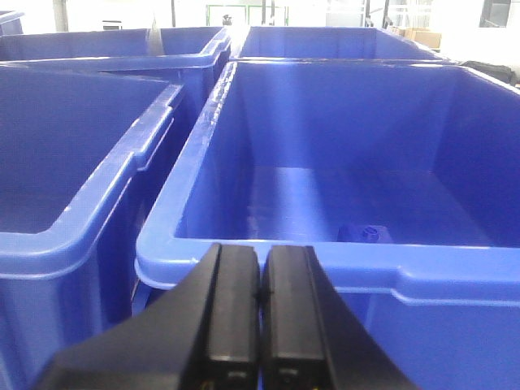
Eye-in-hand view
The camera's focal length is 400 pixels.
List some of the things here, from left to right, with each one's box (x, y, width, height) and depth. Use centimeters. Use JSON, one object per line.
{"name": "blue plastic bin", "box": [0, 67, 183, 323], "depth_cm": 52.2}
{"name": "blue plastic bin", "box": [0, 27, 231, 111], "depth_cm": 49.1}
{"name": "blue plastic bin", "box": [136, 61, 384, 329], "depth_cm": 62.0}
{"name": "blue plastic bin", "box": [232, 27, 217, 36], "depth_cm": 101.7}

